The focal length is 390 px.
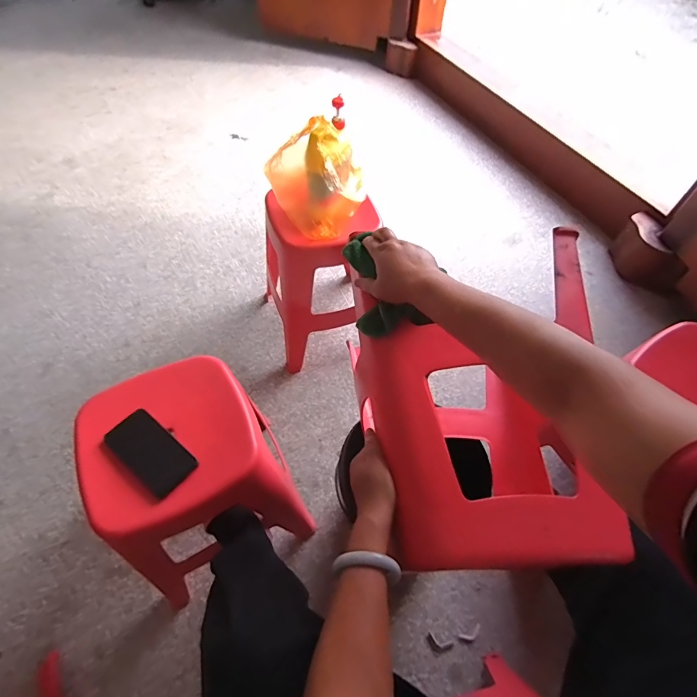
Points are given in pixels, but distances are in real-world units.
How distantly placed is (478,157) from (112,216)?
180.4cm

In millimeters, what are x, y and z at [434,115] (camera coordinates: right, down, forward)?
(503, -1364, 2277)

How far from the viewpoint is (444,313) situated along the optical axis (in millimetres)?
435

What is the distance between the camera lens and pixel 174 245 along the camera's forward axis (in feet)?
5.155

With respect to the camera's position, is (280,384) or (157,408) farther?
(280,384)

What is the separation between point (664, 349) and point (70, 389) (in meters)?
1.567

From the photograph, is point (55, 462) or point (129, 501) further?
point (55, 462)

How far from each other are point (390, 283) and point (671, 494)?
35.7cm

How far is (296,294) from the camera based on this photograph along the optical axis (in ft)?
3.545

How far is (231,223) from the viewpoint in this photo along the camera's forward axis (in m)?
1.671

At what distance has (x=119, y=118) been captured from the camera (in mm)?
2080

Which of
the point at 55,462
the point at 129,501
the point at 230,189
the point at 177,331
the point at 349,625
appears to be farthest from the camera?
the point at 230,189

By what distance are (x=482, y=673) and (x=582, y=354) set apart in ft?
3.021

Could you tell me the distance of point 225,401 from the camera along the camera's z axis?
2.326 ft

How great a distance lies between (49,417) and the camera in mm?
1140

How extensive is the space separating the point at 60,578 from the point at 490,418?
1076 millimetres

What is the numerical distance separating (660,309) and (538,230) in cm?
57.3

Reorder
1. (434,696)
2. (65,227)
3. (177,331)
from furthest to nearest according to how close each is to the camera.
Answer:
(65,227) → (177,331) → (434,696)

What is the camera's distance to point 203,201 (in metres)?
1.749

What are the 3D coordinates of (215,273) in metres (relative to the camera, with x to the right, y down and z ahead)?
(-0.516, -0.290, 1.507)

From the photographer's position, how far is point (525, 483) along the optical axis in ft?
2.439

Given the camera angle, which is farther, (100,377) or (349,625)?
(100,377)

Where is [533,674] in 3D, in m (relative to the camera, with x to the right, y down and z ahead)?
(0.415, 0.732, 0.874)
